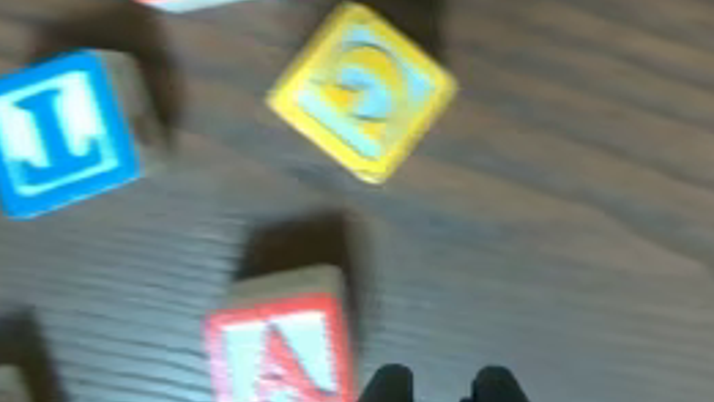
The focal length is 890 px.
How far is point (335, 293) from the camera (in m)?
0.201
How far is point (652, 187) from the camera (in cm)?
23.4
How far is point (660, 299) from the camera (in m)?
0.235
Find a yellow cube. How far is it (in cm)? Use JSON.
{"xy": [365, 88], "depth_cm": 19.7}
